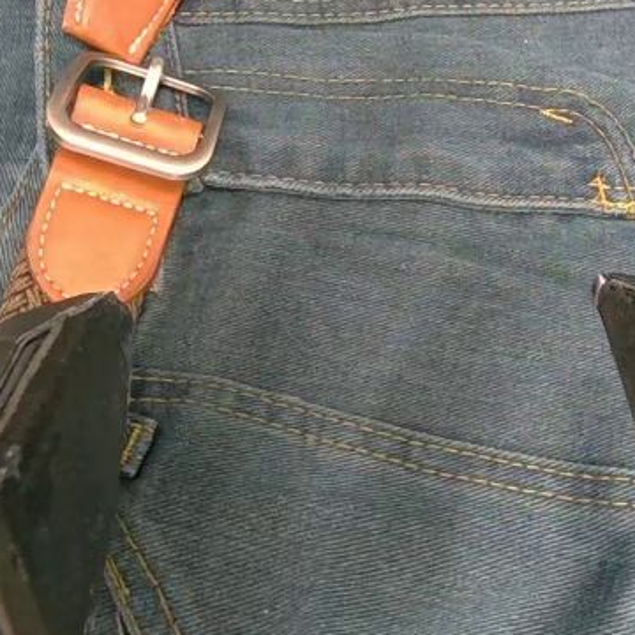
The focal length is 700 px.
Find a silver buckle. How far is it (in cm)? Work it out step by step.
Pixel: (171, 166)
Edges: (55, 89), (217, 133)
Apparent size = √((217 − 55)² + (133 − 89)²) = 168 px
Real size ≈ 3.6 cm
Depth = focal length × real size ÷ apparent size = 700 × 3.6 ÷ 168 = 15.0 cm
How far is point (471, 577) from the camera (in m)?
0.139
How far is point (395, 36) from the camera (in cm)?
19.6
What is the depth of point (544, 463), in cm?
14.6
